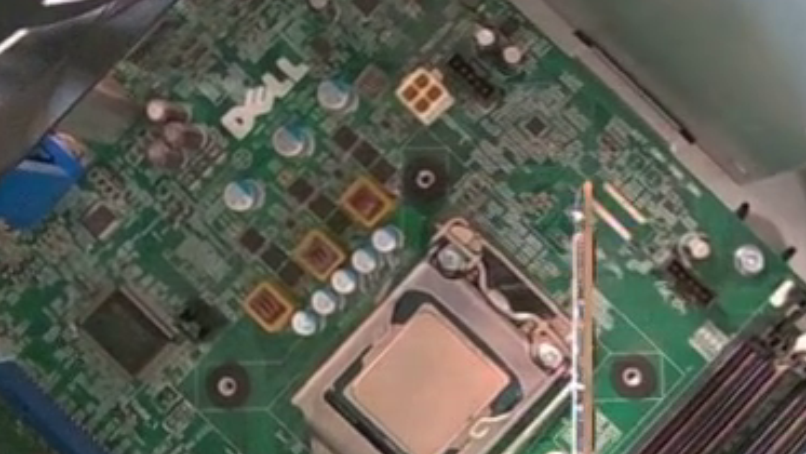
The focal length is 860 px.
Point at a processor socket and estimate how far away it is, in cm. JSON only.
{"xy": [439, 372], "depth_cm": 21.9}
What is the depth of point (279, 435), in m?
0.224
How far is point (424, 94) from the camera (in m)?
0.215
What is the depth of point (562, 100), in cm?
22.8
